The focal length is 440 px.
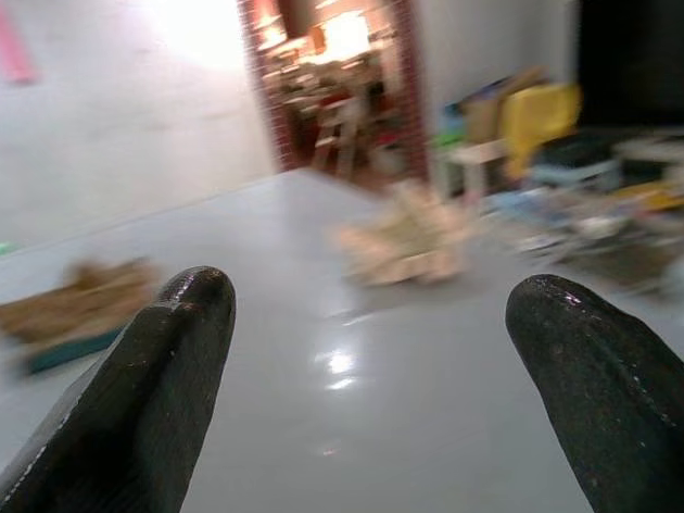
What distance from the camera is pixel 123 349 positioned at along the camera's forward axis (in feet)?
0.22

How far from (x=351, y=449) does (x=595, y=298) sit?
0.675ft

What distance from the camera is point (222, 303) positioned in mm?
95

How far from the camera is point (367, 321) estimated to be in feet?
1.24

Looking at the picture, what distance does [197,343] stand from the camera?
78mm

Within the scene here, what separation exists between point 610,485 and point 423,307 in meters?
0.31

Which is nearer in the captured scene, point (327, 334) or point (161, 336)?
point (161, 336)

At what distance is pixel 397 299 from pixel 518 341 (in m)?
0.30

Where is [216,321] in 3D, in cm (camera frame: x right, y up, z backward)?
(-2.6, -1.3, -9.1)

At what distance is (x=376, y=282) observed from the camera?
1.421 ft

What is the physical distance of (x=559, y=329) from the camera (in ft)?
0.27

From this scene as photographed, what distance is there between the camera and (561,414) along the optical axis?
0.269ft

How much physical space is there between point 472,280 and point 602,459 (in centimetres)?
33.8

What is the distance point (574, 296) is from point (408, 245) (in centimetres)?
32.2

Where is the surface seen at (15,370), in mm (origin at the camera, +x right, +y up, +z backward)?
(-323, -112, -438)

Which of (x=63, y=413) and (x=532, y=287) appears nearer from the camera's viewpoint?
(x=63, y=413)

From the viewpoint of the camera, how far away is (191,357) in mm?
75

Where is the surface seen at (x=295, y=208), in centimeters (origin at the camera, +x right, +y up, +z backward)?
(-8.1, 8.5, -78.1)

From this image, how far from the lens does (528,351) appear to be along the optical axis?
9.4 cm

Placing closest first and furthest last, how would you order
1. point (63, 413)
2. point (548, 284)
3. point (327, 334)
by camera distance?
point (63, 413) → point (548, 284) → point (327, 334)

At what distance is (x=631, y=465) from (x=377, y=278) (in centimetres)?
34.3

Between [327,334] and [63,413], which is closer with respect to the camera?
[63,413]

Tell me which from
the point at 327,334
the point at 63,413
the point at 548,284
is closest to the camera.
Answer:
the point at 63,413
